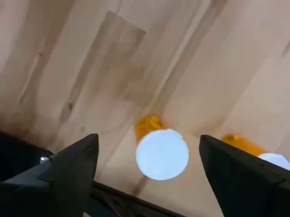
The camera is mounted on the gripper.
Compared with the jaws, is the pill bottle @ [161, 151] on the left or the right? right
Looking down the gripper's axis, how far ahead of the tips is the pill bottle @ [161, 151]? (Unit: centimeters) 6.1 centimeters
